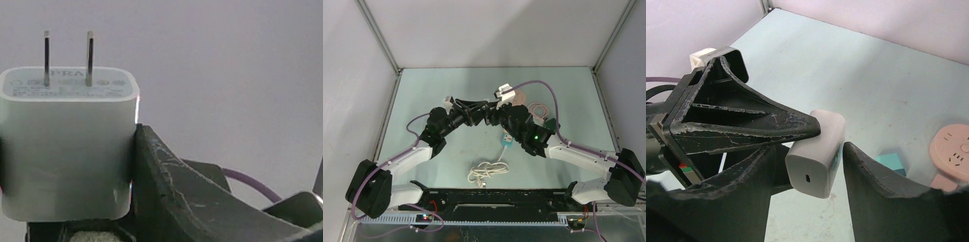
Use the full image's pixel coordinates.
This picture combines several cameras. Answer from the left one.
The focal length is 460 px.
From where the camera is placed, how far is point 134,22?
79.9cm

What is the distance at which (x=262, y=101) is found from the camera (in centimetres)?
92.1

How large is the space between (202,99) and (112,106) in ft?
2.475

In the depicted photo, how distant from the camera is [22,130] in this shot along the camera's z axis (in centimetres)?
12.7

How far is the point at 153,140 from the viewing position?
0.127m

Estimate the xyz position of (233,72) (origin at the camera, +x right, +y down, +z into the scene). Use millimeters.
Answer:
(128, -92, 886)

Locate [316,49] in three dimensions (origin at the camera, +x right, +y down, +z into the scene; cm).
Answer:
(29.0, -13.9, 93.5)

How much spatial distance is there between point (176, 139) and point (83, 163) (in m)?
0.747

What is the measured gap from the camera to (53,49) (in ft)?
2.497

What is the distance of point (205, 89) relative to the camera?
876mm

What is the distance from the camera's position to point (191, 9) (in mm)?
829

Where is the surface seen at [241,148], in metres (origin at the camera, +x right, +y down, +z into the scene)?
(0.145, 0.050, 0.930)

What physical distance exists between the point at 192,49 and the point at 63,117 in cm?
73.6

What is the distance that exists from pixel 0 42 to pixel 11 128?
2.148 feet

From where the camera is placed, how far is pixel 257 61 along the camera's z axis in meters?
0.898

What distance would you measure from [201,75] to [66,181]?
2.436ft

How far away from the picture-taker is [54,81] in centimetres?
13.3
